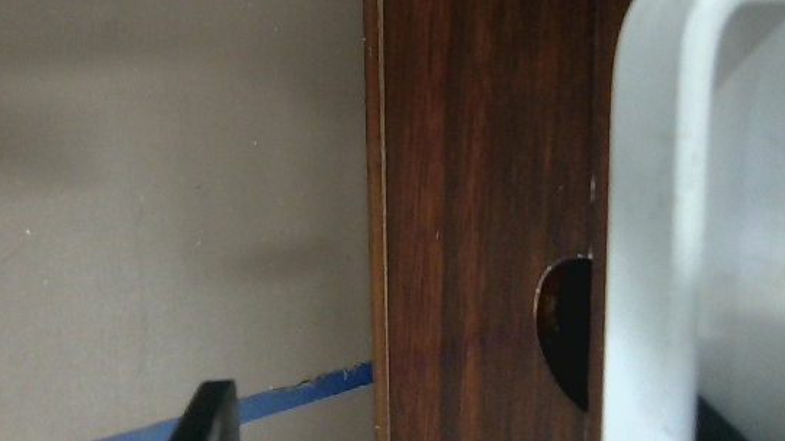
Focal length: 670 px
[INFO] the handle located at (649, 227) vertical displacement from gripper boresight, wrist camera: up by 5 centimetres
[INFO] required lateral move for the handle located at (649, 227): right
